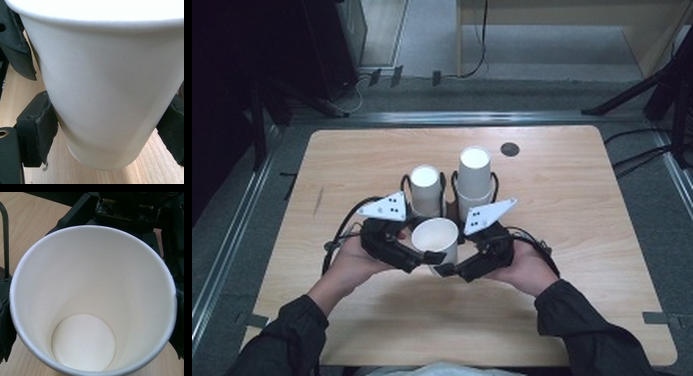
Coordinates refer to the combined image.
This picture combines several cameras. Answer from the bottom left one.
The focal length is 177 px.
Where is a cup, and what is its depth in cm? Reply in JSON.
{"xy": [87, 309], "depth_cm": 15.1}
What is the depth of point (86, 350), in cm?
13.4
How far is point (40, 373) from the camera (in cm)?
20.3
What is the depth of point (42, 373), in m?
0.20
